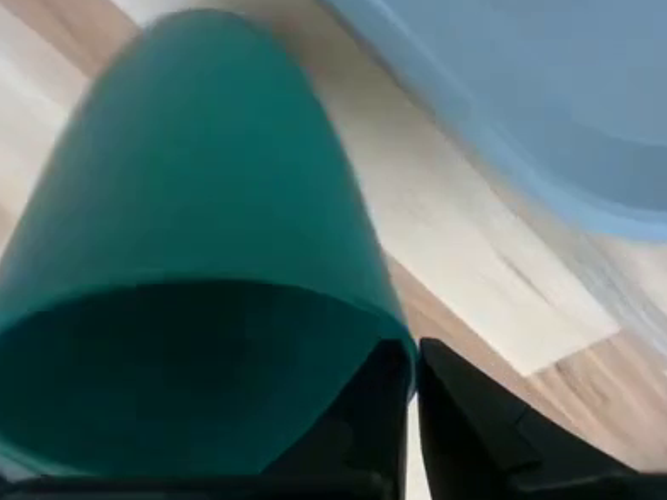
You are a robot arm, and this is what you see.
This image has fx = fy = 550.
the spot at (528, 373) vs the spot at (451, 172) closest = the spot at (451, 172)
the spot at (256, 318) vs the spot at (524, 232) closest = the spot at (256, 318)
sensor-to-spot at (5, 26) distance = 18 centimetres
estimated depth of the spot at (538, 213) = 18 centimetres
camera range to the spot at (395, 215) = 19 centimetres
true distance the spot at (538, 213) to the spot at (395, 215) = 5 centimetres
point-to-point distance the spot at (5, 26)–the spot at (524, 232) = 18 centimetres
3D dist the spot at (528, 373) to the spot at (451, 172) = 10 centimetres
